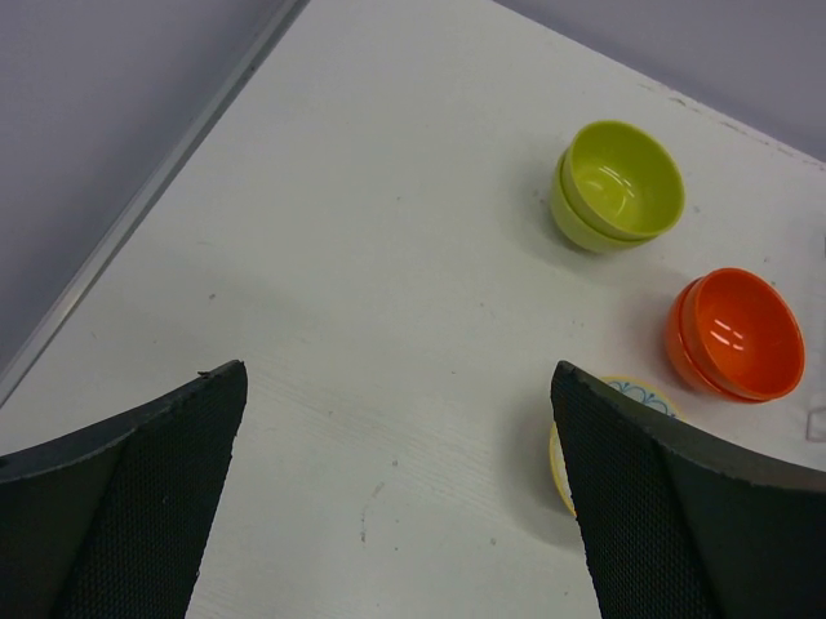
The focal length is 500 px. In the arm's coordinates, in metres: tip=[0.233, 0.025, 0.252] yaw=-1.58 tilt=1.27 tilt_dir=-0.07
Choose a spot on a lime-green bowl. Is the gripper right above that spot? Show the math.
Lime-green bowl: pixel (621, 177)
Spot straight below the gripper: (341, 480)
Offset right in the image ≈ 0.243 m
Offset up in the image ≈ 0.272 m
Image right, in the arm's axes = (cos(yaw), sin(yaw)) = (cos(-1.58), sin(-1.58)) = (-0.009, -1.000)
Image up, in the arm's axes = (-sin(yaw), cos(yaw)) = (1.000, -0.009)
Move = offset right × image right + offset up × image up = 0.243 × (-0.009, -1.000) + 0.272 × (1.000, -0.009) = (0.270, -0.245) m
Goal = tip + move = (0.233, 0.025) + (0.270, -0.245) = (0.503, -0.220) m
Distance to move = √(0.270² + (-0.245)²) = 0.365 m
Lined up (within 0.02 m)? 0.365 ≥ 0.02, so no
